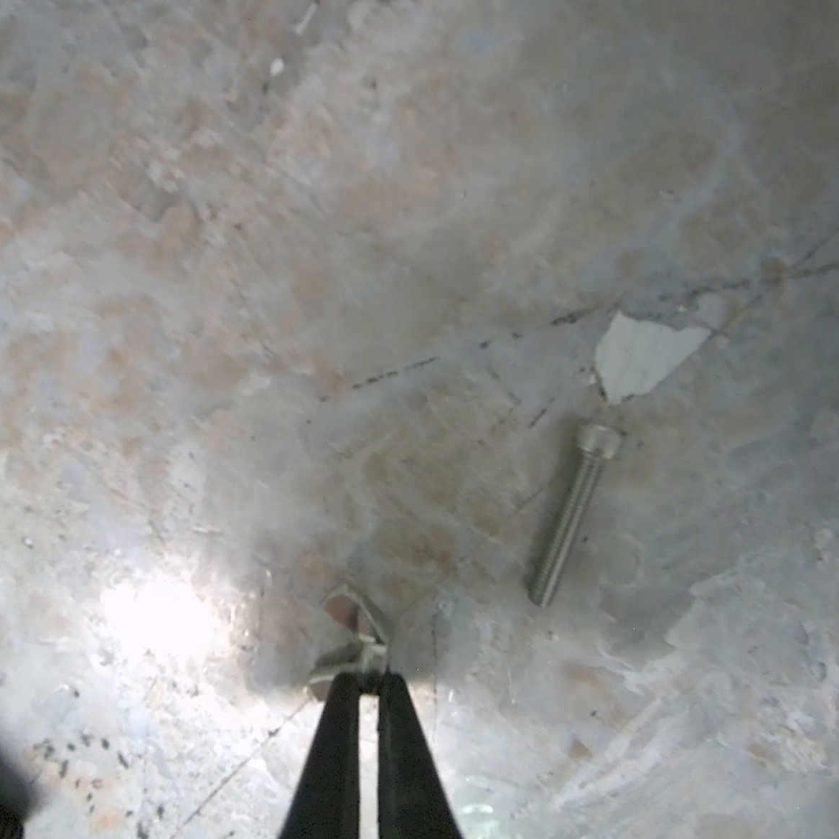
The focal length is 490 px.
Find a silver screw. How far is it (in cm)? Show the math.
Position in the image: (597, 438)
Opposite edges: (543, 606), (603, 426)
Size in pixels = √((603 − 543)² + (606 − 426)²) = 190 px
True size ≈ 3.6 cm
Depth = focal length × true size ÷ size in pixels = 490 × 3.6 ÷ 190 = 9.3 cm
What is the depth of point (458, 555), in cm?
9.8
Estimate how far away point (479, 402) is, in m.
0.09
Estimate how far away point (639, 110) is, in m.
0.08
